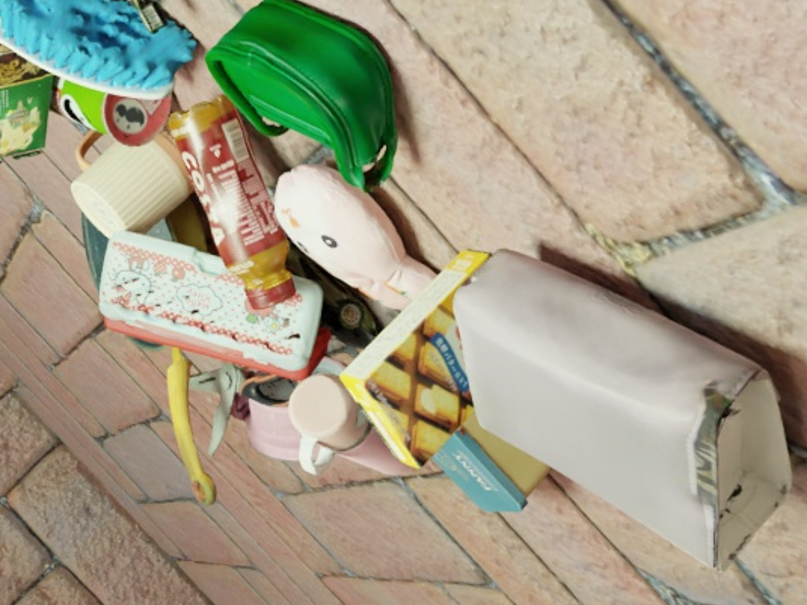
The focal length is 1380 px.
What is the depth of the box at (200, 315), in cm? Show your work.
Edges: (102, 276), (330, 337)
True size parallel to the image plane ~ 20.7 cm
Size in pixels = sqrt((330 - 102)**2 + (337 - 276)**2) = 236 px
Depth = focal length * true size / size in pixels = 1380 * 20.7 / 236 = 121.0 cm
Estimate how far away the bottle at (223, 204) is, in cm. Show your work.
Edges: (195, 104), (277, 303)
True size parallel to the image plane ~ 17.6 cm
Size in pixels = sqrt((277 - 195)**2 + (303 - 104)**2) = 215 px
Depth = focal length * true size / size in pixels = 1380 * 17.6 / 215 = 113.0 cm
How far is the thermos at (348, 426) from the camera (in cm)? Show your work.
Edges: (314, 374), (400, 475)
True size parallel to the image plane ~ 11.9 cm
Size in pixels = sqrt((400 - 314)**2 + (475 - 374)**2) = 133 px
Depth = focal length * true size / size in pixels = 1380 * 11.9 / 133 = 123.5 cm
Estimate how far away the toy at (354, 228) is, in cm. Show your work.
Edges: (283, 174), (411, 302)
True size parallel to the image plane ~ 14.2 cm
Size in pixels = sqrt((411 - 283)**2 + (302 - 174)**2) = 181 px
Depth = focal length * true size / size in pixels = 1380 * 14.2 / 181 = 108.3 cm
